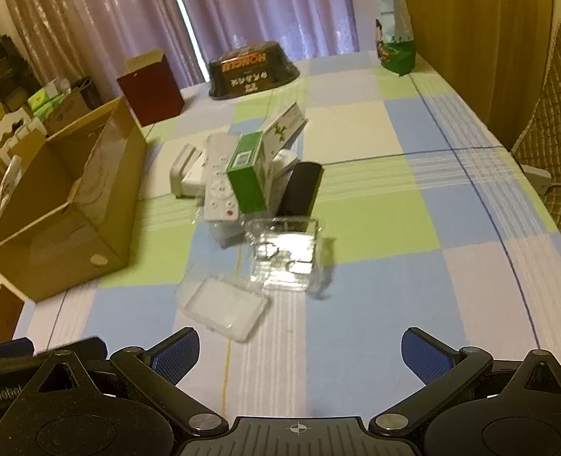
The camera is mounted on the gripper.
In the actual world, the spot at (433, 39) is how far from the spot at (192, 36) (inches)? 48.6 inches
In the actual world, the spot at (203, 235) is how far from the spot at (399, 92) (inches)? 17.5 inches
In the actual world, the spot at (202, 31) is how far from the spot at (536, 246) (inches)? 66.5 inches
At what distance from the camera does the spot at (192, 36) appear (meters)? 1.406 meters
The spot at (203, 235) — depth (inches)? 16.0 inches
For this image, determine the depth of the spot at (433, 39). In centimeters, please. 67.8 centimeters
